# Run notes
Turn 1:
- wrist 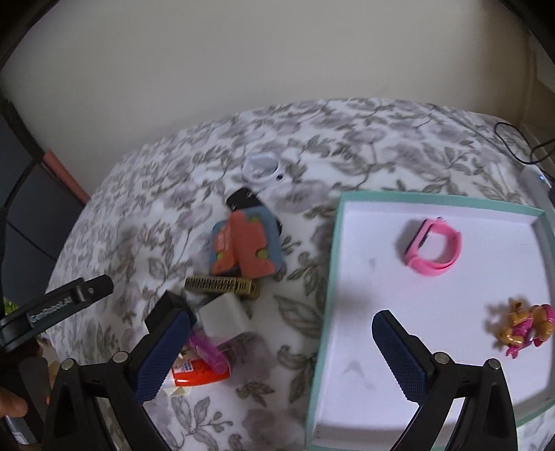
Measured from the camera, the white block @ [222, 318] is 7.0 inches away.
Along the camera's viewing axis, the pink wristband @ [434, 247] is 7.0 inches out.
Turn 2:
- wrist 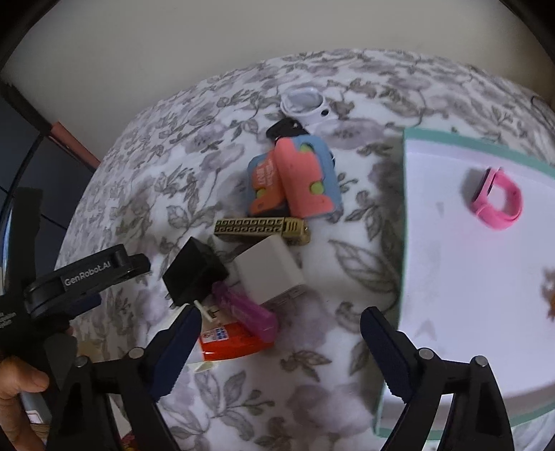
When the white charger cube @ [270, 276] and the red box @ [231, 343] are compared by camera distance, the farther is the white charger cube.
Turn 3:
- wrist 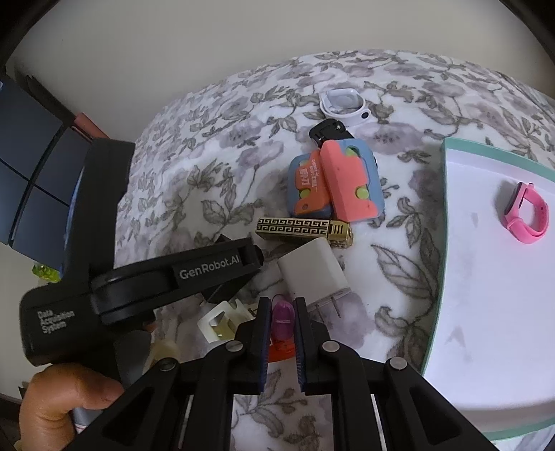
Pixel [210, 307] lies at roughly 7.9 inches from the camera.
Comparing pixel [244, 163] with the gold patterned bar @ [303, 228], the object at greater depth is pixel [244, 163].
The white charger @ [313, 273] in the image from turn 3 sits 5.9 inches from the camera.
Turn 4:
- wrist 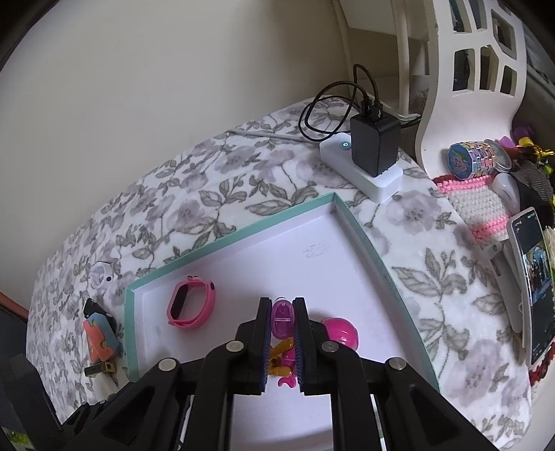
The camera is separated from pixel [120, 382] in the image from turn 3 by 2.6 inches.
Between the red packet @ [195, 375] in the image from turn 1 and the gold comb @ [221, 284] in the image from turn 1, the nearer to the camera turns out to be the red packet.
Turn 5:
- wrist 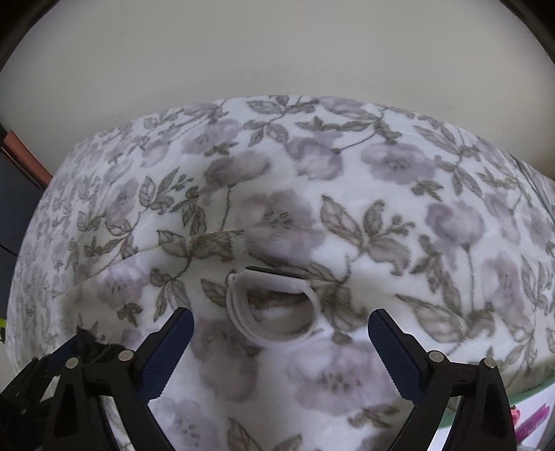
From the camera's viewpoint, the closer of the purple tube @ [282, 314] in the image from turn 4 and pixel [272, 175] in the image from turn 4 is the purple tube @ [282, 314] in the image from turn 4.
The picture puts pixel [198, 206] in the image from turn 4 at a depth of 12.8 inches.
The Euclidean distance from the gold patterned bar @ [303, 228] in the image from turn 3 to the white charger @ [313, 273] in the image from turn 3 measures 1.6 inches.
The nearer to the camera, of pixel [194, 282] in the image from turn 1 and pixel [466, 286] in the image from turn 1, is pixel [466, 286] in the image from turn 1.
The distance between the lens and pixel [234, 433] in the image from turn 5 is 3.9 inches.
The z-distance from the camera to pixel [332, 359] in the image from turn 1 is 6.0 inches.
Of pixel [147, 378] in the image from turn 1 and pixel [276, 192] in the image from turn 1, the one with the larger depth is pixel [276, 192] in the image from turn 1.
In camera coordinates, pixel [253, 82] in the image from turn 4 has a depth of 16.3 inches.
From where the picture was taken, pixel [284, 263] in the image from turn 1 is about 8.8 inches away.
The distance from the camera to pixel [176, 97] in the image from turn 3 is 26.4 inches.
